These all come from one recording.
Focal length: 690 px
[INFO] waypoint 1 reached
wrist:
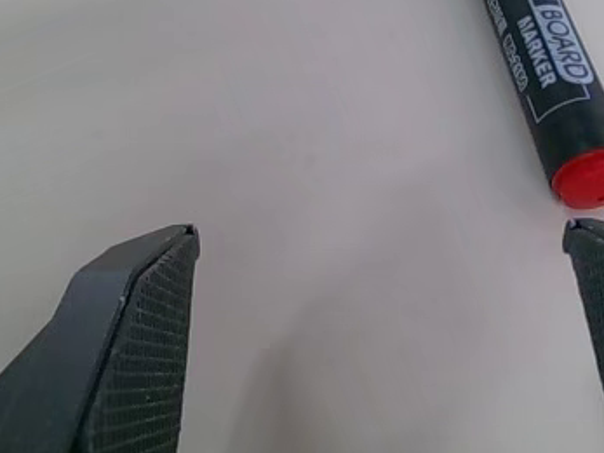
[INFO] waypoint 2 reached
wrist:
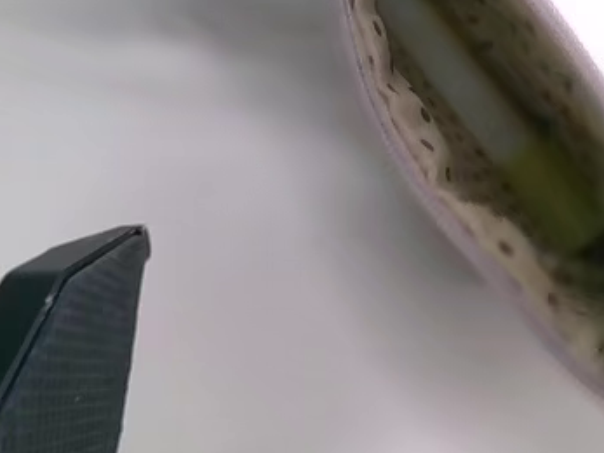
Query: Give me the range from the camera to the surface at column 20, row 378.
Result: Around 6.3 centimetres.
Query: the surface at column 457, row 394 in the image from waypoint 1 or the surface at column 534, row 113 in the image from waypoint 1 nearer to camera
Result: The closer one is the surface at column 457, row 394 in the image from waypoint 1.
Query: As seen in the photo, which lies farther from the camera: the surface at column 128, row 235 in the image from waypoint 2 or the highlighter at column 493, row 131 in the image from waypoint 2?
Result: The highlighter at column 493, row 131 in the image from waypoint 2, it's more distant.
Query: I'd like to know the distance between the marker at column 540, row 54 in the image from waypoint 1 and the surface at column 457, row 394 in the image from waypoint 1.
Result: approx 8.4 centimetres
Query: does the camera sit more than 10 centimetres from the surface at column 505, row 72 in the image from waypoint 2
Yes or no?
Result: yes
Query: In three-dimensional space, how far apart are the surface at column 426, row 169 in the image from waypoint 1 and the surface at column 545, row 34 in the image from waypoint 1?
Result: About 4.6 centimetres.
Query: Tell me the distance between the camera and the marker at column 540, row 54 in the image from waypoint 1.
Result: Depth: 15.8 centimetres.
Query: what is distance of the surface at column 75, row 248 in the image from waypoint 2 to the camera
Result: Somewhere near 8.6 centimetres.
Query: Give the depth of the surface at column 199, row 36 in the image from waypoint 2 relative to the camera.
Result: Roughly 21.2 centimetres from the viewpoint.
